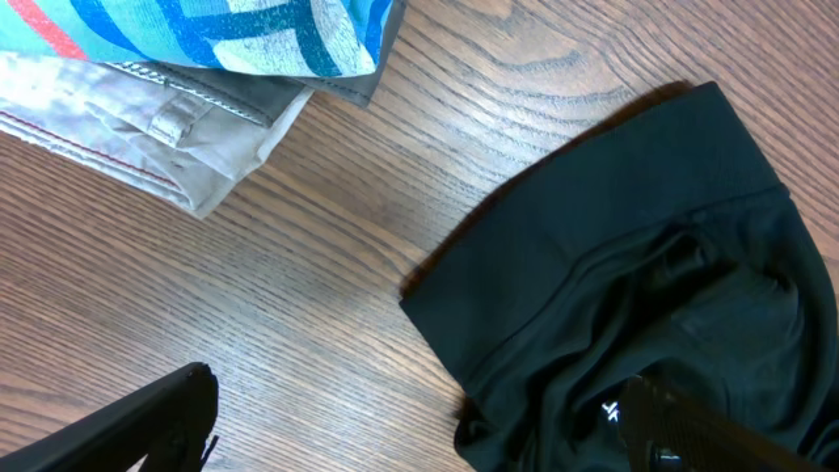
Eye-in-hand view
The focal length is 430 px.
Is the dark cloth seen at <636, 268> sitting left or right of the fingertips? Right.
how far forward along the approach axis is the dark cloth seen at <636, 268> relative to the finger tips
A rough figure will do. 11 centimeters.
From the jaws, how far left or right is the blue striped cloth seen at <302, 38>? A rough figure will do. Left 3 centimeters.
How far ahead of your fingertips is the blue striped cloth seen at <302, 38>, counting only the way the gripper faces? A rough figure will do. 6 centimeters.
To have my jaws aim straight at the blue striped cloth seen at <302, 38>, which way in my camera view: up or down? Up.
